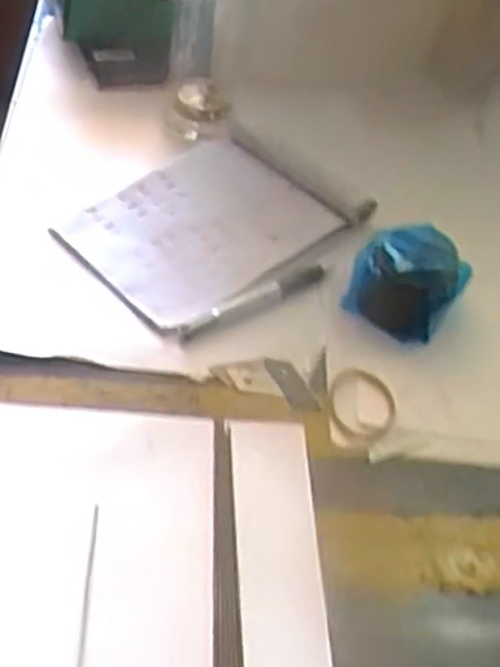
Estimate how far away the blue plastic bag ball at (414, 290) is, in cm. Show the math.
Edge pixels: (440, 230), (373, 325)
True size: about 7.9 cm
Size in pixels = sqrt((440 - 373)^2 + (325 - 230)^2) = 116 px
Focal length: about 850 px
Distance = focal length * true size / size in pixels = 850 * 7.9 / 116 = 57.9 cm
